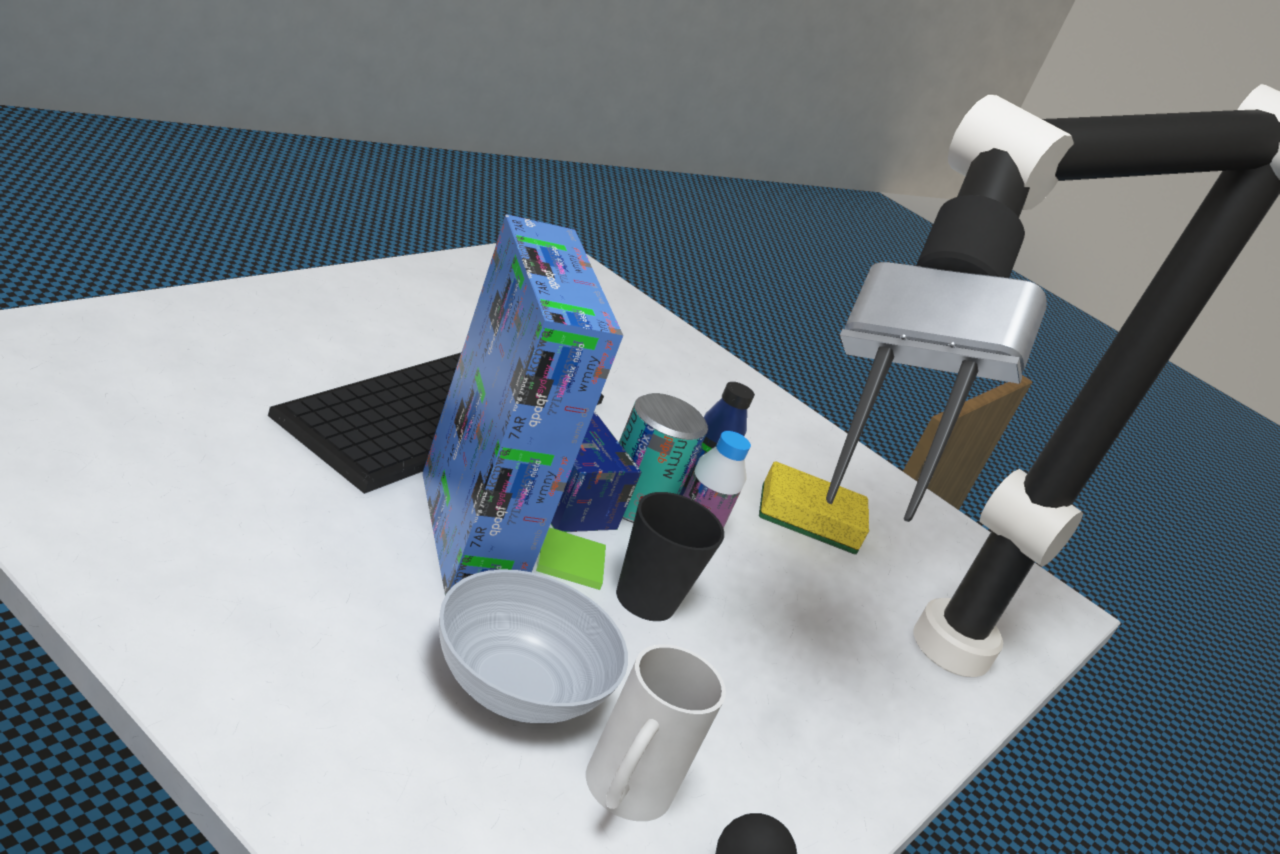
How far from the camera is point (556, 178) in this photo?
4.571 m

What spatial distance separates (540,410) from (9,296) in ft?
7.376

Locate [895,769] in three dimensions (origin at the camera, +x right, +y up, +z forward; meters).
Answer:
(0.212, -0.284, 1.073)

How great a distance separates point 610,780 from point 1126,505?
3.336 m

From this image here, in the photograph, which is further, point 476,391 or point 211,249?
point 211,249

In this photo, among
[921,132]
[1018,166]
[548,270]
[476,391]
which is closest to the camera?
[1018,166]

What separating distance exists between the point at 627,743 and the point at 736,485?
1.223ft

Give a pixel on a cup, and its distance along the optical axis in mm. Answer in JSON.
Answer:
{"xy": [663, 561], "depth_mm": 1085}

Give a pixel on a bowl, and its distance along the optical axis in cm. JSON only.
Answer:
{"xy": [530, 646], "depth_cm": 103.5}

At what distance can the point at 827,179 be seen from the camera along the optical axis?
18.428 feet

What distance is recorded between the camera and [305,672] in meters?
0.936

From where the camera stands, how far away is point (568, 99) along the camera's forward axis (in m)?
4.600

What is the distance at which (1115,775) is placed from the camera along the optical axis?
2.722m

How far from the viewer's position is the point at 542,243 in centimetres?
104.1

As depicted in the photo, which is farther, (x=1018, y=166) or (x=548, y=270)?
(x=548, y=270)

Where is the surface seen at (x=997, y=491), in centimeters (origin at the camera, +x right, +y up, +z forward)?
(32.0, -5.8, 116.2)

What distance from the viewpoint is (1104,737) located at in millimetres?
2827

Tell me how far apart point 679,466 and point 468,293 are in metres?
0.447

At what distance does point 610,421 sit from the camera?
4.589ft
